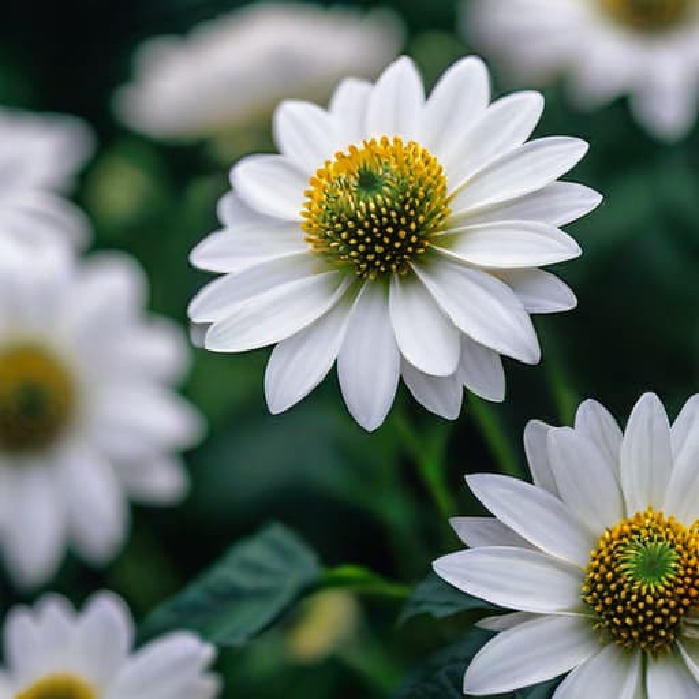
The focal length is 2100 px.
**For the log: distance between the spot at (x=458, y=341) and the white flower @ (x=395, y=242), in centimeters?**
Close to 3.4 cm.

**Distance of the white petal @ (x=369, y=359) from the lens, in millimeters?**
Depth: 359 mm.

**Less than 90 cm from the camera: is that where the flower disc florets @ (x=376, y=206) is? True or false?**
true

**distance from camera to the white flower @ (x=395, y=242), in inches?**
15.1 in.

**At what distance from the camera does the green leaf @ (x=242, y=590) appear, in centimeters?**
41.1 cm from the camera.

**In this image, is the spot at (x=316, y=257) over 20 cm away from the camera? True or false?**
true

